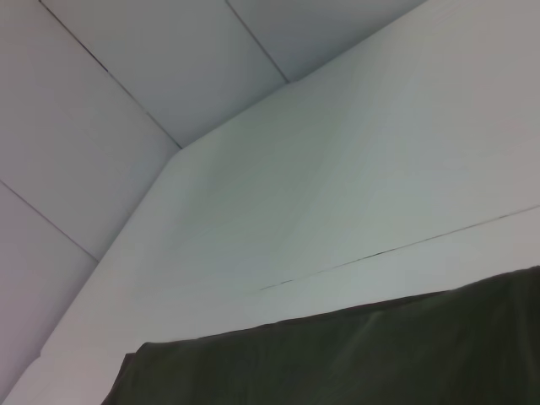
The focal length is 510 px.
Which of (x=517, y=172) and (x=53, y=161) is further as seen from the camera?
(x=53, y=161)

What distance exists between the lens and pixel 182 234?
851mm

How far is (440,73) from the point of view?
0.641m

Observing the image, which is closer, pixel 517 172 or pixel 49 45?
pixel 517 172

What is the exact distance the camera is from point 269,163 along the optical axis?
32.06 inches

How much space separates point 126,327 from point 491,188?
52.9 cm

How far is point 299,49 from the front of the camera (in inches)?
39.38

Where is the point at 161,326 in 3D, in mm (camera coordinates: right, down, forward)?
(-145, 156, 657)

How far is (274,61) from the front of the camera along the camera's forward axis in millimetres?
1037

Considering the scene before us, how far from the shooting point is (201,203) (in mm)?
899

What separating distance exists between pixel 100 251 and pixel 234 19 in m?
0.554

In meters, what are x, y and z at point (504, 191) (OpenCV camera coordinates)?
(0.186, -0.010, 0.417)

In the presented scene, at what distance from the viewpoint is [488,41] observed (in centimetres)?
61.8

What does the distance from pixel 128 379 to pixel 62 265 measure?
49.7 centimetres

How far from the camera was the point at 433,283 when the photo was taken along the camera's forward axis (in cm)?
39.6

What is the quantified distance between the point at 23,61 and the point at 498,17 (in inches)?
35.36

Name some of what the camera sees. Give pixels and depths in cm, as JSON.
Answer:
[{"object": "shirt", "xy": [354, 363], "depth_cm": 38.5}]

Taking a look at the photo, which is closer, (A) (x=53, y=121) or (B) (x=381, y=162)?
(B) (x=381, y=162)
